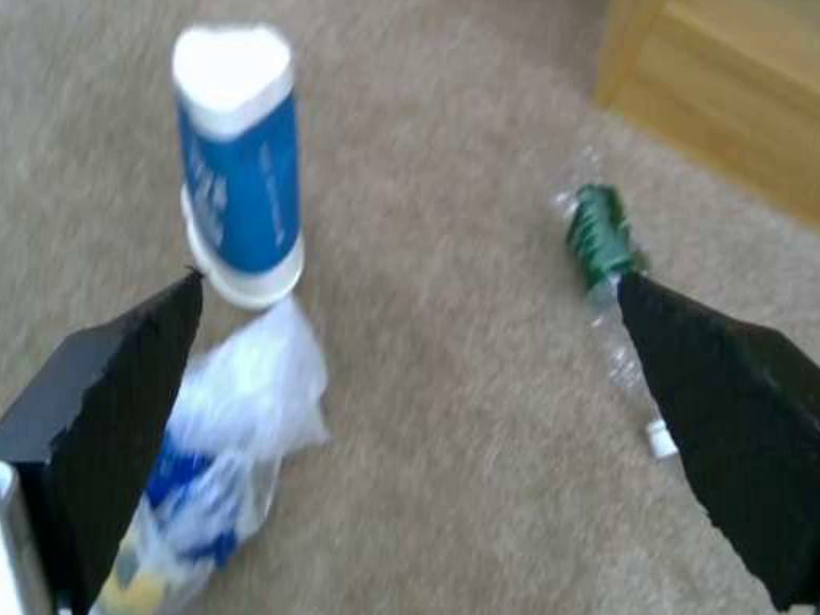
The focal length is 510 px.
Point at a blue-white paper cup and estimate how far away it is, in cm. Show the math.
Position in the image: (240, 189)
Endpoints: (183, 171), (300, 161)
Apparent span = √((300 - 183)² + (171 - 161)²) = 117 px
True span ≈ 7.0 cm
Distance = focal length · true span / apparent span = 510 · 7.0 / 117 = 30.5 cm
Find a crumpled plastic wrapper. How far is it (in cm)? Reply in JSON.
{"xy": [224, 431], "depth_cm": 25.6}
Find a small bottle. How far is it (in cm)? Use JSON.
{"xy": [604, 241], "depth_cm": 36.7}
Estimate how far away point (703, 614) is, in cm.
32.0
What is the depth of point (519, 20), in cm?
56.5
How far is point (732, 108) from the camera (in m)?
0.475
